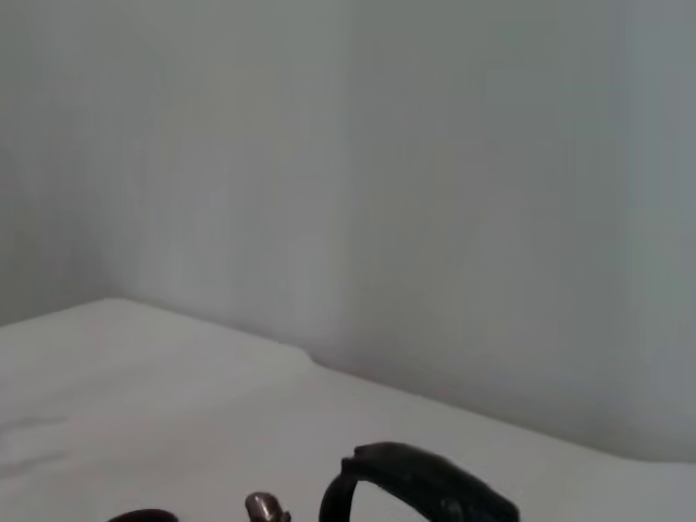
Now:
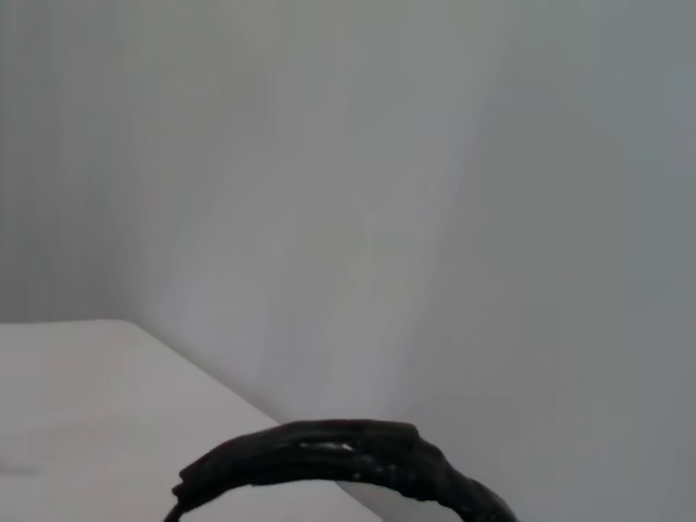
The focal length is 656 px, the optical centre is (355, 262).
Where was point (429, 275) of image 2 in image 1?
[344, 174]
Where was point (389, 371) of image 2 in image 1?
[336, 263]
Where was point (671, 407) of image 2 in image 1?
[540, 214]
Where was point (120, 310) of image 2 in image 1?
[107, 292]
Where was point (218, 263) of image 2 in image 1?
[176, 222]
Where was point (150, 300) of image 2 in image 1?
[130, 274]
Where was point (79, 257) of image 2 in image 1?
[58, 257]
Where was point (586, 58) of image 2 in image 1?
out of view
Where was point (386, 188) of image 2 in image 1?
[291, 111]
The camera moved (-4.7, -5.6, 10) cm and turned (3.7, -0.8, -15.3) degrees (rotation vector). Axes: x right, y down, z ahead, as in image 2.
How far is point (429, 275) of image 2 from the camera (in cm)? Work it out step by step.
In image 1: (344, 174)
Lens distortion: small
With the camera's turn undone = (344, 174) rotated by (-3.7, 0.8, 15.3) degrees = (371, 218)
Shift in x = 371 - 429 = -58 px
Pixels from centre = 371 - 355 = 16 px
Depth = (focal length * move right - pixels from centre * move ahead) / shift = (656 * (-4.7) - 16 * 10) / (-58) = (-3083.2 - 160) / (-58) = -3243.2 / (-58) = 55.9 cm
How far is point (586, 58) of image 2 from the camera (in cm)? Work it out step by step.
In image 1: out of view, so can't triangulate
Depth ~ 46.8 cm
